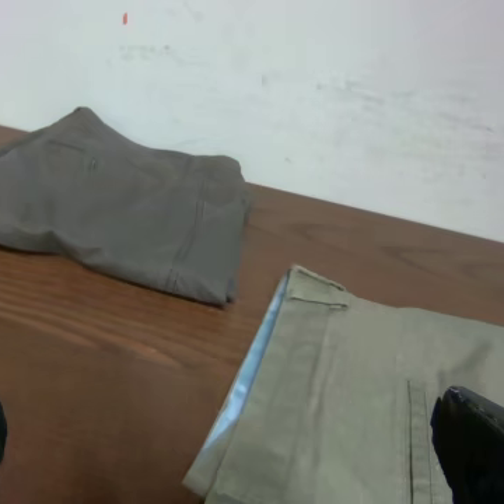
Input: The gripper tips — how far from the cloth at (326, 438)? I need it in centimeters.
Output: 22.5
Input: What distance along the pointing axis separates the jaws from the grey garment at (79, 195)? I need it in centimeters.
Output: 32.2
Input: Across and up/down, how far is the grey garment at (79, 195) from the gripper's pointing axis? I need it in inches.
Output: 5.0 left, 2.5 down
